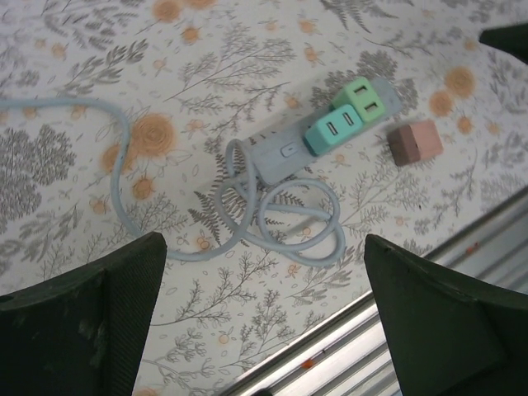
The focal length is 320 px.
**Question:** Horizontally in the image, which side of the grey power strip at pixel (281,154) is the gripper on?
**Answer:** Left

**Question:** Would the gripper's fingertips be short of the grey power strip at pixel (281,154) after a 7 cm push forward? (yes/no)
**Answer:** Yes

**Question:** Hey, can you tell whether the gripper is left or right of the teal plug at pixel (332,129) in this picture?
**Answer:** Left

